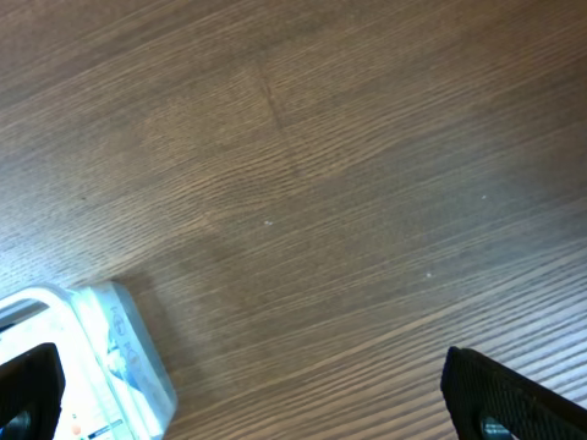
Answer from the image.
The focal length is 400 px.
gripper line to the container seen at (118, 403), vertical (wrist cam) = Down: 5.5 in
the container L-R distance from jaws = Left: 3.6 in
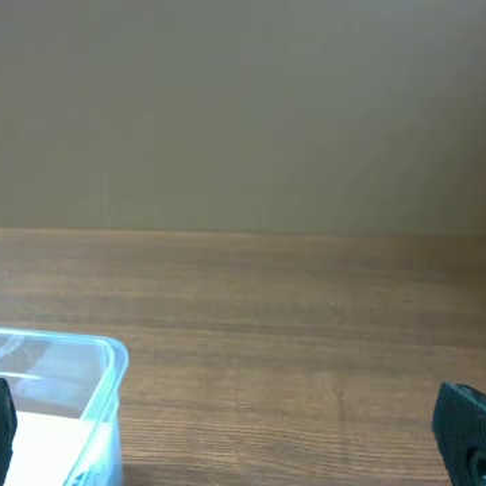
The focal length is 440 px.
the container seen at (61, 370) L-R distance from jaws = Left: 4.2 in
